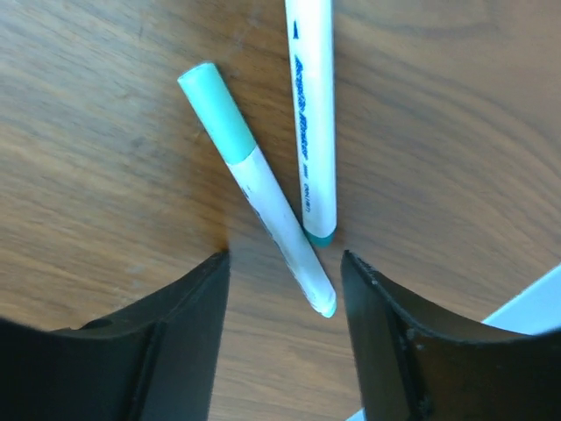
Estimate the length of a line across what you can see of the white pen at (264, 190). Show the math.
Actual size ≈ 1.2 cm
Edges: (248, 200), (277, 183)
Size in the image = √((277 − 248)² + (200 − 183)²) = 34 px
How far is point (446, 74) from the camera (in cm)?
11.6
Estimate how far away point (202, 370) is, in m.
0.10
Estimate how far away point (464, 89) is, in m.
0.12
